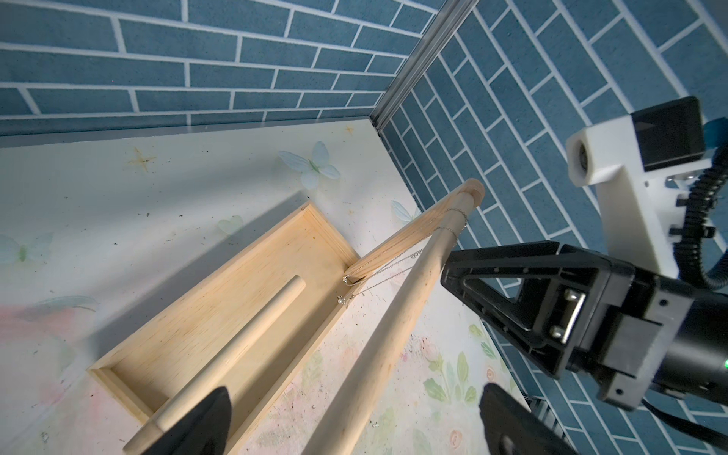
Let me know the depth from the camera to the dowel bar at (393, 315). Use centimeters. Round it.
The depth is 14 cm.
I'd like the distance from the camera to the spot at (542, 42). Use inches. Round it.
Looks like 15 in.
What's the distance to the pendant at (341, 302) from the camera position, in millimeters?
Estimated at 395 mm.
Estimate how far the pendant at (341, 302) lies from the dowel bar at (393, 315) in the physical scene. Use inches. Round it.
About 10 in.
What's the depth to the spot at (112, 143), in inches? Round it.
I'd estimate 13 in.
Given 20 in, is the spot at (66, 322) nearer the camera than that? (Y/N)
Y
